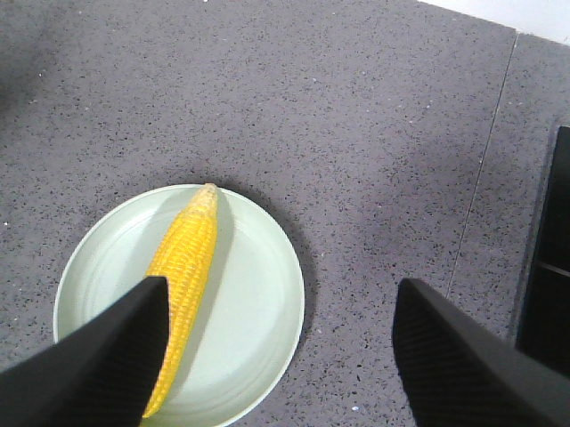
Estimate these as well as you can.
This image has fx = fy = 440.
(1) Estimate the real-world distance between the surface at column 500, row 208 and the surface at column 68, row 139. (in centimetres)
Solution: 41.9 cm.
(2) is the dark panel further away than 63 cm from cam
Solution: Nope.
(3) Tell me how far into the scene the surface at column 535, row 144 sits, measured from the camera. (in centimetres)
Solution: 42.9 cm.
